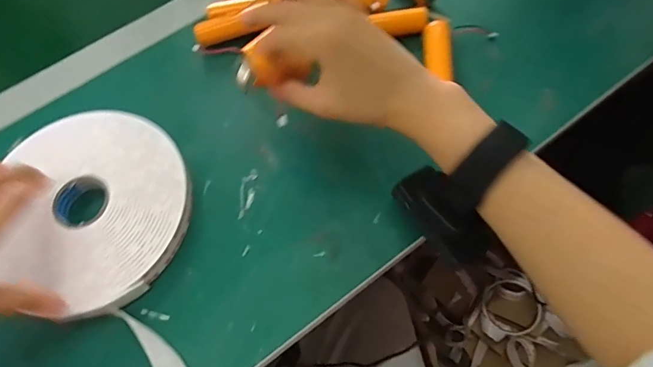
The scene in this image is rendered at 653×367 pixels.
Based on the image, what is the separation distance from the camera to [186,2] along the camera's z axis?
44.9cm

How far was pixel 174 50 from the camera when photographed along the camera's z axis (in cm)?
41.3

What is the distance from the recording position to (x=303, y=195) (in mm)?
348

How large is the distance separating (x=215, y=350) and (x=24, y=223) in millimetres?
168

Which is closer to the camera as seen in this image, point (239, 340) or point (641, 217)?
point (239, 340)

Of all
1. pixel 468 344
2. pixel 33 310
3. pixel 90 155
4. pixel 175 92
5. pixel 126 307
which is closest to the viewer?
pixel 33 310

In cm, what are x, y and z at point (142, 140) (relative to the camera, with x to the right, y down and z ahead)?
(-14.7, -3.4, 34.3)

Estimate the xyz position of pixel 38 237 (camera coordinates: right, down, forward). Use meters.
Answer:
(-0.209, 0.039, 0.308)

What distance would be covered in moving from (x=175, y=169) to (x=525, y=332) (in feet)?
2.136

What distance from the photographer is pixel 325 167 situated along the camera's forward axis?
354 millimetres

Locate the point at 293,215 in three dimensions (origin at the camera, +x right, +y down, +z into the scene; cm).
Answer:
(-2.6, 2.4, 34.1)

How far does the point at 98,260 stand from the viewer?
0.304m

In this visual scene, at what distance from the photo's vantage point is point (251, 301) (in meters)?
0.313

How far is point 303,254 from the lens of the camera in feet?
1.075

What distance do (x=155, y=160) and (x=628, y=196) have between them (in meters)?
0.821

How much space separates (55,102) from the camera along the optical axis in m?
0.385

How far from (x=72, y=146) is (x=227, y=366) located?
21.0 cm

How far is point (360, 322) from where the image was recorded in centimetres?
60.9

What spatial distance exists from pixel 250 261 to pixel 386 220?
0.347 feet

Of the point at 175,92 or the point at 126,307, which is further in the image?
the point at 175,92

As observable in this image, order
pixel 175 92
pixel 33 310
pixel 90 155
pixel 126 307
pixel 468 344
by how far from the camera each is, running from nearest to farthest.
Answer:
pixel 33 310, pixel 126 307, pixel 90 155, pixel 175 92, pixel 468 344

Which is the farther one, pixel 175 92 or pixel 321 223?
pixel 175 92

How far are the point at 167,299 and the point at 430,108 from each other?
0.730 ft
